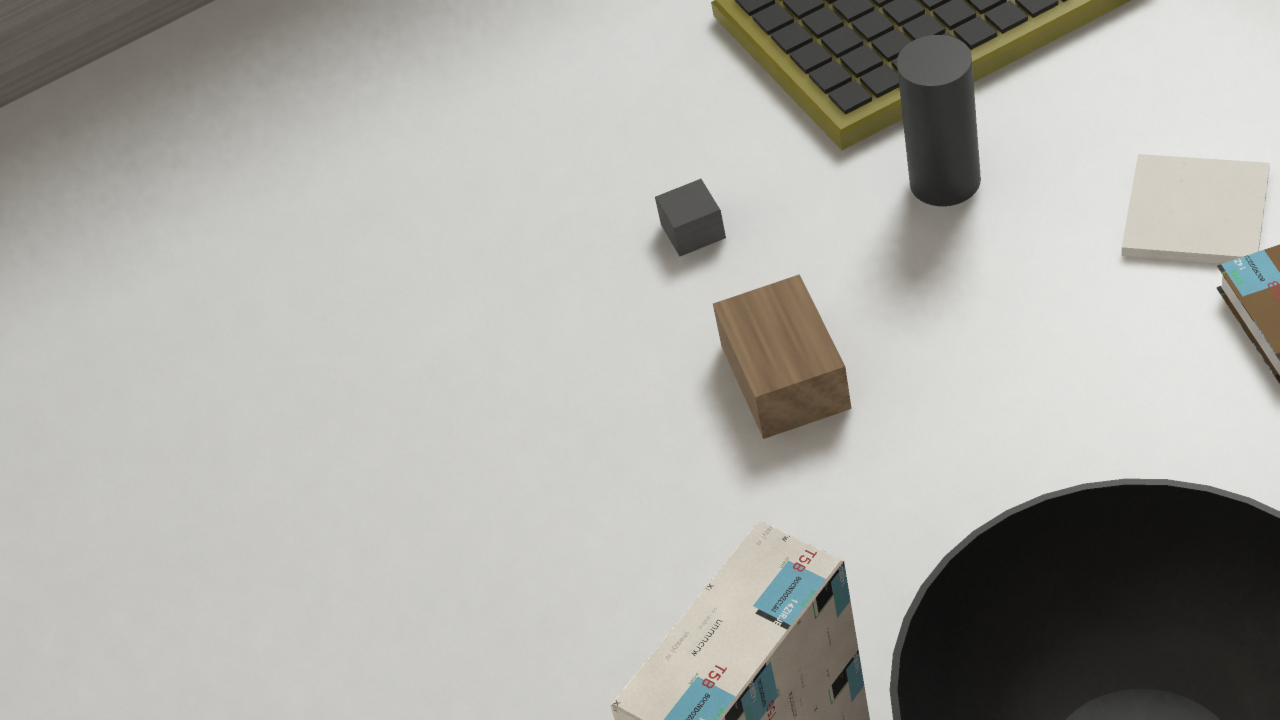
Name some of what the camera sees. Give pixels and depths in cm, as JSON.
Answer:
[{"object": "block", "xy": [690, 217], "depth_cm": 117.1}, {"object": "cylinder", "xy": [939, 119], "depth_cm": 113.2}]

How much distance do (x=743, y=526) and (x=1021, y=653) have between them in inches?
5.85

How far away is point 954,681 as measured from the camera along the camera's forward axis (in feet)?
3.152

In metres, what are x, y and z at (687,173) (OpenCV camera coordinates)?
(0.024, -0.095, 1.220)

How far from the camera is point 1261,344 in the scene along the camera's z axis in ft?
3.561

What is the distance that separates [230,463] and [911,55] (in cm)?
37.6

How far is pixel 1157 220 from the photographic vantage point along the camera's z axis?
114.0cm

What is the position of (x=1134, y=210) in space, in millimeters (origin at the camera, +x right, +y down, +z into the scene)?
(236, -71, 1147)

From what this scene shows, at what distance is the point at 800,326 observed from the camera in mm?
1100

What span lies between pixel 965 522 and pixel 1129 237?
7.02 inches

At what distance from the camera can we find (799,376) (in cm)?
108.1

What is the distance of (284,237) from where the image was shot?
123.7cm

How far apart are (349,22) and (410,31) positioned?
3.8cm

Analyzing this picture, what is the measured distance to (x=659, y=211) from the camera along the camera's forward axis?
3.896 ft

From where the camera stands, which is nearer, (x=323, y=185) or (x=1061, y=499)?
(x=1061, y=499)

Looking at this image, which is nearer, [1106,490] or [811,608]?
[811,608]

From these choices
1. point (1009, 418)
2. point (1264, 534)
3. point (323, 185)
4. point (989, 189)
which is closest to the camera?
point (1264, 534)

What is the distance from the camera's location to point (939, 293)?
3.741 ft
